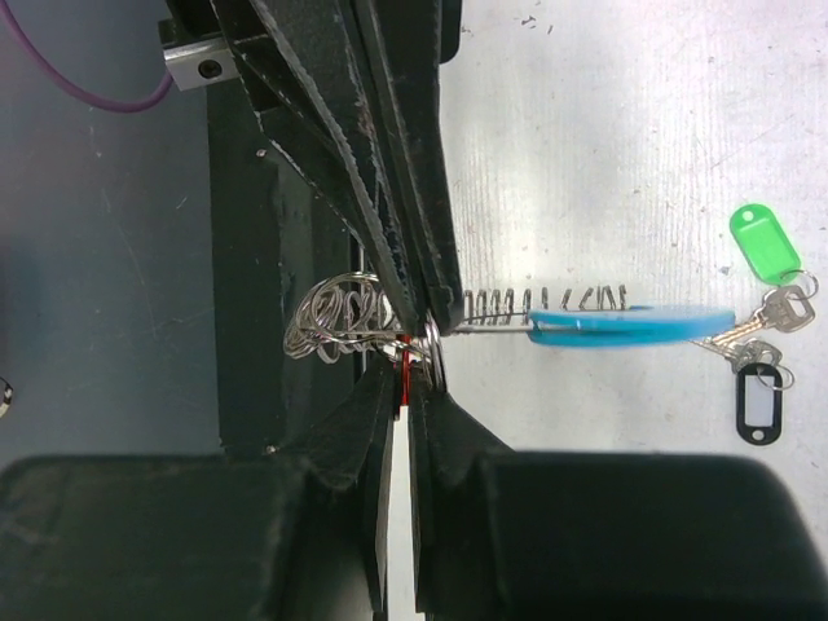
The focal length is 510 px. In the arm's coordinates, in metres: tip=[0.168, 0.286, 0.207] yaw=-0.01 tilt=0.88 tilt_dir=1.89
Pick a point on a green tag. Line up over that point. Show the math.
Green tag: pixel (757, 232)
Going straight down, the gripper lands at: (516, 324)
Error right in the image ≈ 0.137 m
Error up in the image ≈ 0.056 m
Image right, in the arm's axes = (cos(yaw), sin(yaw)) = (cos(-0.01), sin(-0.01)) = (1.000, -0.010)
Image up, in the arm's axes = (-sin(yaw), cos(yaw)) = (0.010, 1.000)
Move = error right · image right + error up · image up = 0.137 · (1.000, -0.010) + 0.056 · (0.010, 1.000) = (0.138, 0.055) m
New position = tip + move = (0.168, 0.286) + (0.138, 0.055) = (0.306, 0.341) m
Distance to move = √(0.138² + 0.055²) = 0.149 m
Lined up before moving (within 0.02 m)? 0.149 ≥ 0.02, so no
